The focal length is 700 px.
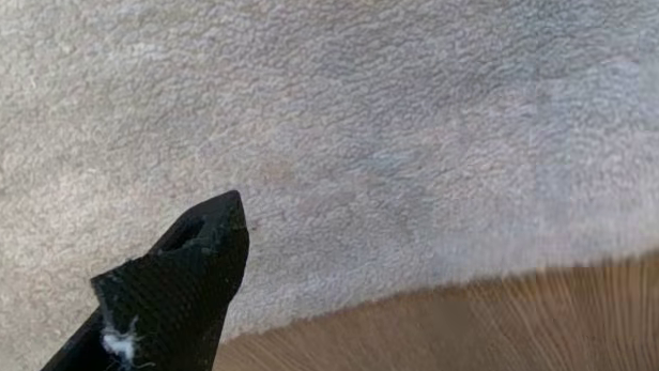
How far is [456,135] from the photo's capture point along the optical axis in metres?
0.384

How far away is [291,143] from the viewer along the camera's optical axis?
0.375 meters

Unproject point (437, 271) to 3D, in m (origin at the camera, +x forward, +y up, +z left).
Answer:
(0.472, -0.059, -0.075)

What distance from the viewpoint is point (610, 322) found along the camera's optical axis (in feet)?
1.748

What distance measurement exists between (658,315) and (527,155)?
234mm

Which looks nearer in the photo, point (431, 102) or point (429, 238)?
point (431, 102)

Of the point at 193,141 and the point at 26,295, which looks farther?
the point at 26,295

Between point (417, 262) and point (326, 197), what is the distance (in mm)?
93

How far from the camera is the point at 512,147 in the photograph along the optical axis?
0.397 metres

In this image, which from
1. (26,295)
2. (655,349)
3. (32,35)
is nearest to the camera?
(32,35)

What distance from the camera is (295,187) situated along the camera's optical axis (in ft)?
1.312

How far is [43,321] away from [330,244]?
18.7 cm

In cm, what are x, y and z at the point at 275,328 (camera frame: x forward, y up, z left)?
(50.1, -10.4, 3.8)

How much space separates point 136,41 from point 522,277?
0.987 feet

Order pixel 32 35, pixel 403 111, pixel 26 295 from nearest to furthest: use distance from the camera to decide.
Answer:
pixel 32 35, pixel 403 111, pixel 26 295

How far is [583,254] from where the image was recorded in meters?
0.471

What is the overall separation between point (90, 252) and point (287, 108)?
152 mm

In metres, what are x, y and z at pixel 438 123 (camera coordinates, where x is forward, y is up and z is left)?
(0.376, 0.034, -0.060)

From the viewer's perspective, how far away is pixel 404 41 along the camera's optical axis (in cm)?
33.6

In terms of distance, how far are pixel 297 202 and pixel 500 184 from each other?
0.405ft

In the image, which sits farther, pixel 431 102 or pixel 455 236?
pixel 455 236

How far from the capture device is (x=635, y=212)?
444 mm

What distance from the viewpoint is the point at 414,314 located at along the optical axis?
1.659ft
